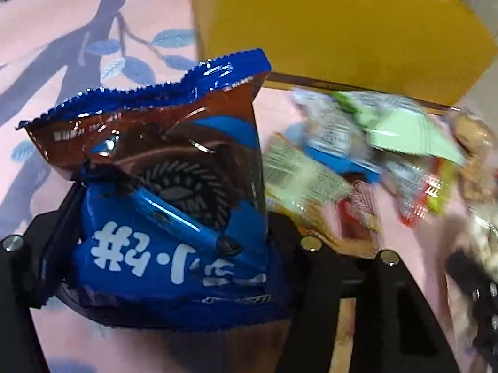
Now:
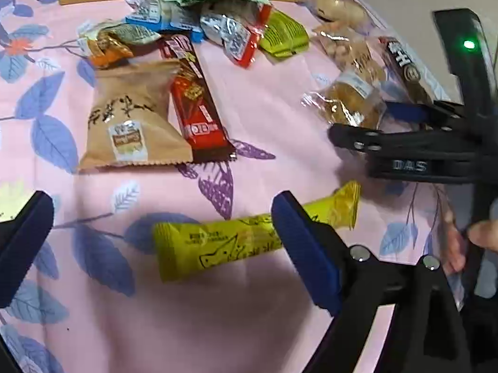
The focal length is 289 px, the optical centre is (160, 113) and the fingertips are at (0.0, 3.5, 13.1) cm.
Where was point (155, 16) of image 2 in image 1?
[342, 148]
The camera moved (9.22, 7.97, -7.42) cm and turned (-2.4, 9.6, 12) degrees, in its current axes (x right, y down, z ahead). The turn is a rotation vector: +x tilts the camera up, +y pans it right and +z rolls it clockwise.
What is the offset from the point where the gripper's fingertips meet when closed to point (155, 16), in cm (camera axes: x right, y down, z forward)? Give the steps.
Same point in image 1: (342, 148)
Lens distortion: too large to triangulate
Depth ≈ 24.4 cm
Right of the camera ≈ -0.5 cm
Down from the camera ≈ -8.5 cm
From the fingertips = (right, down, depth) - fingertips = (-0.5, -8.5, 24.4) - (0.0, 3.5, 13.1) = (-0.5, -12.0, 11.3) cm
Between the fingers? no
